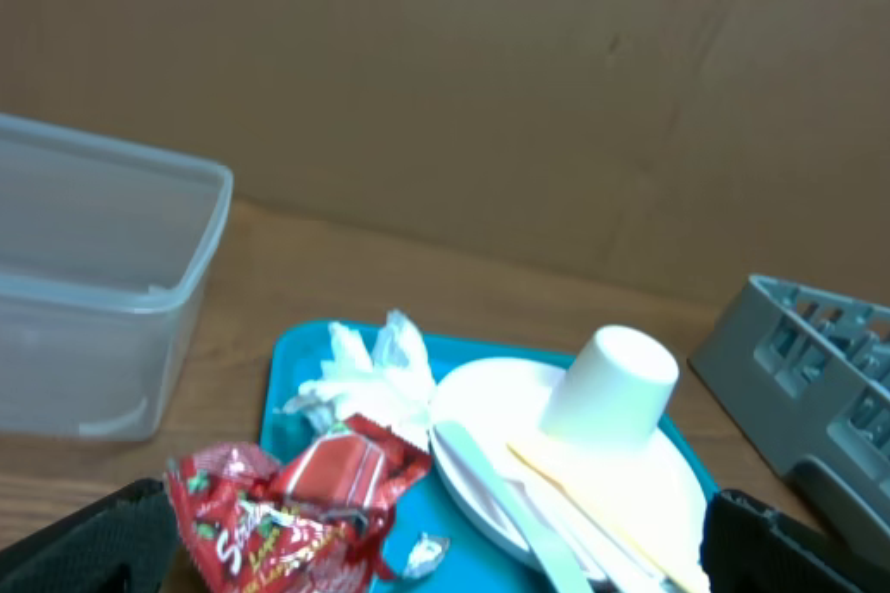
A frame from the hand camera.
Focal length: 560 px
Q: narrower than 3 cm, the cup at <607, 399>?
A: nope
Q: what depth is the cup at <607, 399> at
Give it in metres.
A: 0.349
